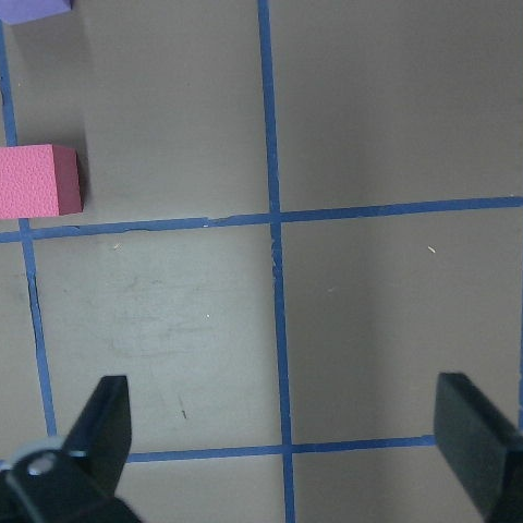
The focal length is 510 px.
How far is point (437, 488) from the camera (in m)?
0.529
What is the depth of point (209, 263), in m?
0.491
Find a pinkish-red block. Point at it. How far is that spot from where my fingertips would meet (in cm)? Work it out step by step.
Where the fingertips would meet: pixel (282, 383), depth: about 15.9 cm
Pinkish-red block: pixel (32, 180), depth: about 42.0 cm
Ahead = object depth - fingertip depth = 42.0 - 15.9 = 26.1 cm
Right of the fingertips: about -18.7 cm
Down from the fingertips: about -10.4 cm
Straight-line distance = sqrt(ahead^2 + right^2 + down^2) = sqrt(26.1^2 + (-18.7)^2 + (-10.4)^2) = 33.7 cm
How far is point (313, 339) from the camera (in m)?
0.503
